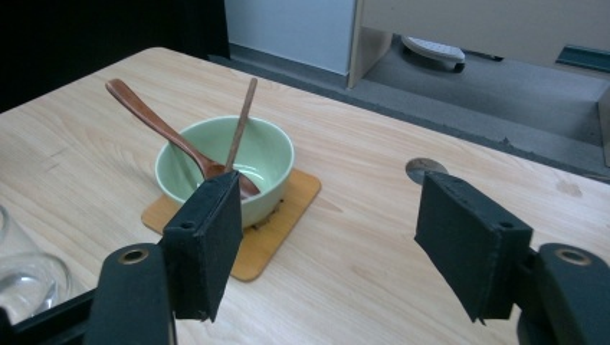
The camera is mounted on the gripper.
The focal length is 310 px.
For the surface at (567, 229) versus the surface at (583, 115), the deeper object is the surface at (583, 115).
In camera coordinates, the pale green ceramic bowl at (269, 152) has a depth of 32.3 cm.
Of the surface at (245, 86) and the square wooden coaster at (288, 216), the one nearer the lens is the square wooden coaster at (288, 216).
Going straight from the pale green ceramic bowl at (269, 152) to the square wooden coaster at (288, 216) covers 6.8 cm.
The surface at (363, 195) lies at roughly 34.0 cm from the camera.
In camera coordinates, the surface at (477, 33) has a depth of 121.2 cm.
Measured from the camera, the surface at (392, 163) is 37.6 cm away.
